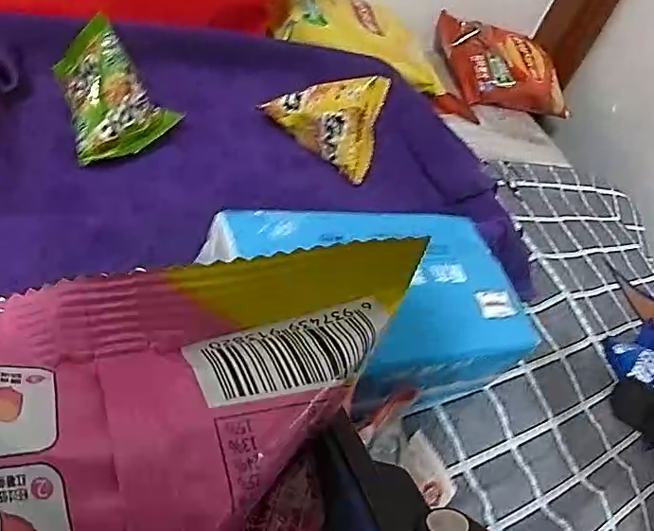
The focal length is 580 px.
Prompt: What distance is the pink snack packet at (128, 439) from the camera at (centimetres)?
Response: 7.8 centimetres

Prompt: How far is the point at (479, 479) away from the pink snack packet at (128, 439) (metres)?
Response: 0.246 metres

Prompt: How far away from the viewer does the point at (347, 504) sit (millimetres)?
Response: 91 millimetres

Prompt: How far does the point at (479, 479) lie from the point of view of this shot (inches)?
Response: 11.1 inches

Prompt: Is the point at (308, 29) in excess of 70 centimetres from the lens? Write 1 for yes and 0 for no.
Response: 0

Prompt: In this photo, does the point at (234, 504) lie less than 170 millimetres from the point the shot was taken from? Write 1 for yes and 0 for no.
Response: 1

